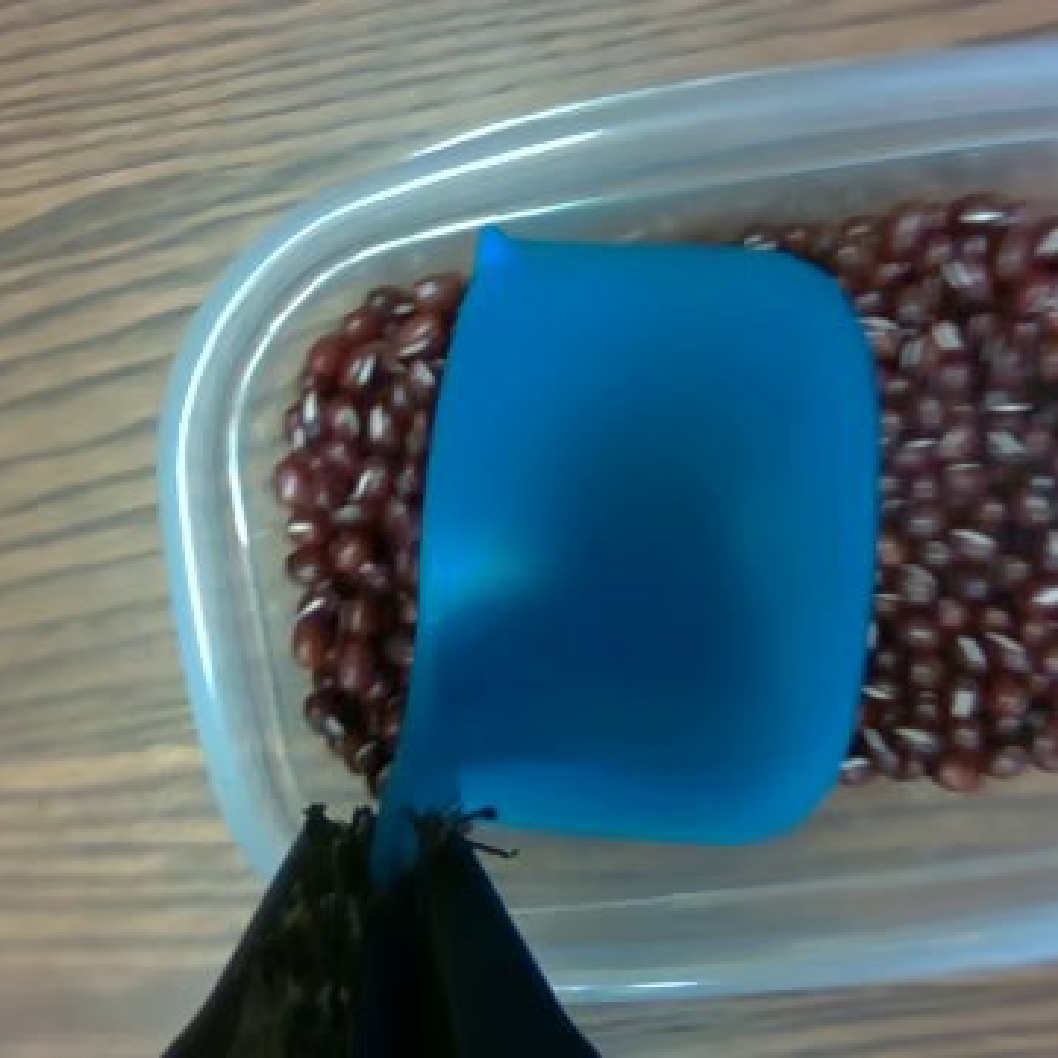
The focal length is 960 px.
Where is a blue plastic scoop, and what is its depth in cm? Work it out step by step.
Position in the image: (653, 515)
Edges: (609, 834), (689, 249)
Apparent span = √((689 - 609)² + (834 - 249)²) = 590 px
Real span ≈ 8.2 cm
Depth = focal length · real span / apparent span = 960 · 8.2 / 590 = 13.3 cm
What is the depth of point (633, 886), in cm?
20.2
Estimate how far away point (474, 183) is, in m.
0.189
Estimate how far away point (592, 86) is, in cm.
18.5
